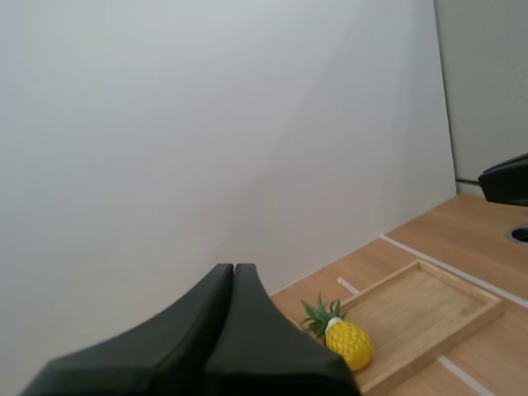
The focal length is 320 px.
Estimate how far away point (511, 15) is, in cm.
59.7
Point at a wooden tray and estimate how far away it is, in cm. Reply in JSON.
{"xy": [418, 313], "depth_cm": 51.2}
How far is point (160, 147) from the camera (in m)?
0.535
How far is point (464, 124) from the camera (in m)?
0.753
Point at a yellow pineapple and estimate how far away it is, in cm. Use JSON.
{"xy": [345, 337], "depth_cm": 44.1}
